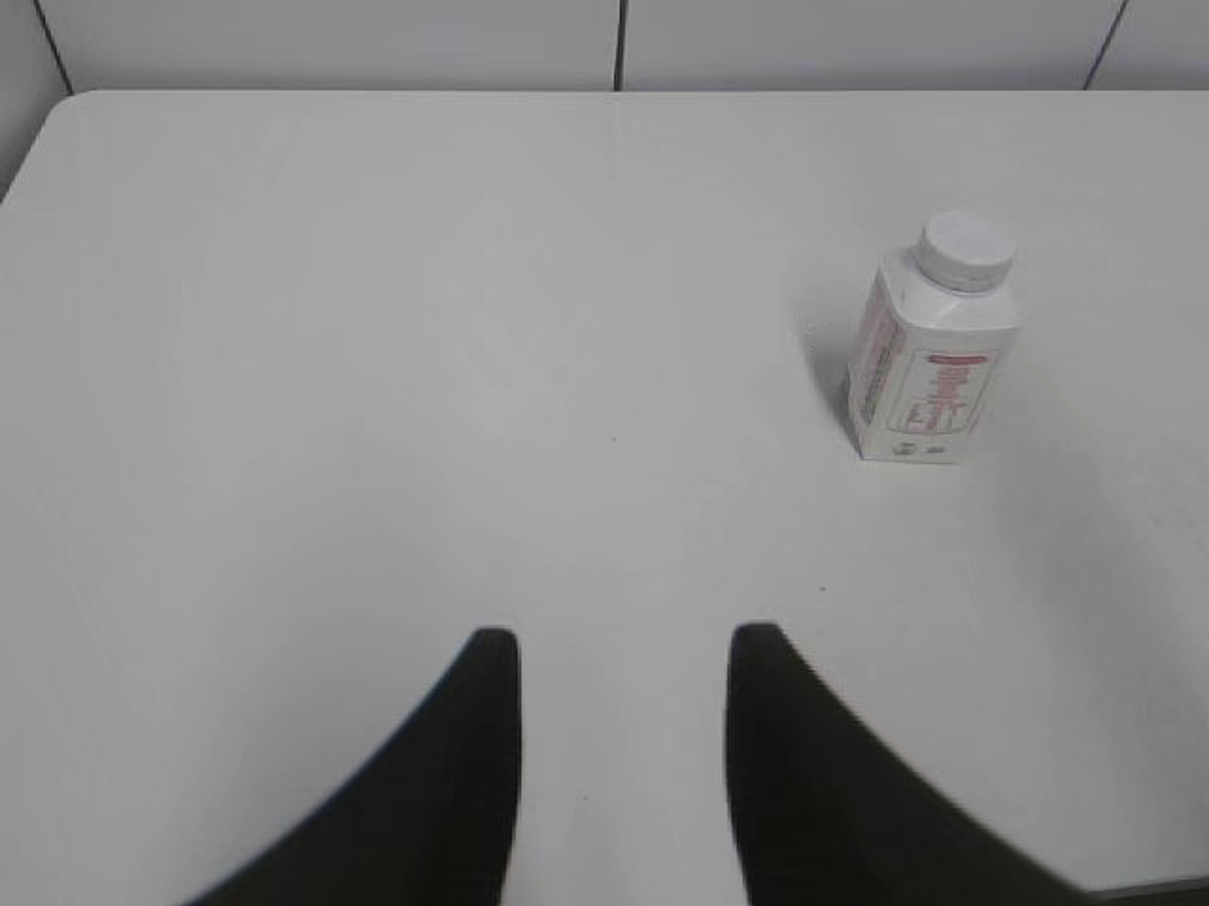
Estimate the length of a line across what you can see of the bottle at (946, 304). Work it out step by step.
Physical size ≈ 10.7 cm
Edge pixels: (898, 460), (974, 217)
Size in the image = sqrt((974 - 898)^2 + (460 - 217)^2) = 255 px
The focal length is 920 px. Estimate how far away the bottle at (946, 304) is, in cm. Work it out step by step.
Depth = focal length * physical size / size in the image = 920 * 10.7 / 255 = 38.6 cm
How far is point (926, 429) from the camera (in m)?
0.400
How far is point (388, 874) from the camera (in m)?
0.069
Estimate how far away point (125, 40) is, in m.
0.598
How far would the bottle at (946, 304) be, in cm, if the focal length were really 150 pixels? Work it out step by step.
Depth = focal length * physical size / size in the image = 150 * 10.7 / 255 = 6.3 cm
